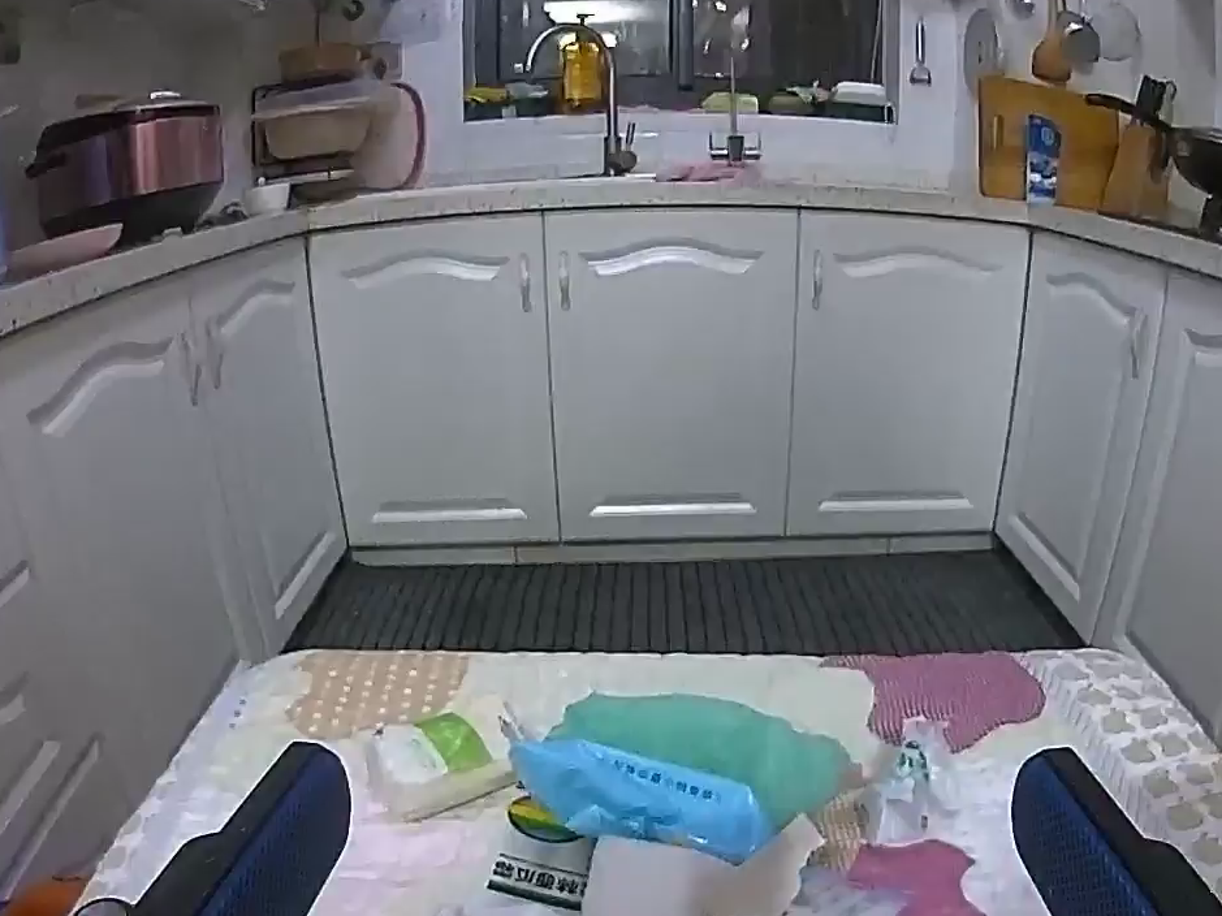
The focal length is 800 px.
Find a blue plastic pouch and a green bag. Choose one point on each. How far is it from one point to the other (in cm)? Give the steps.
Blue plastic pouch: at (595, 789), depth: about 21.9 cm
Green bag: at (797, 770), depth: about 27.9 cm
Gap in the image plane: about 6.7 cm
Depth gap = 27.9 - 21.9 = 6.0 cm
Distance = sqrt(gap in the image plane^2 + depth gap^2) = sqrt(6.7^2 + 6.0^2) = 9.0 cm
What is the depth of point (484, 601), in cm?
147.9
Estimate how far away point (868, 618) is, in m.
1.424
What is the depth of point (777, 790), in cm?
27.4
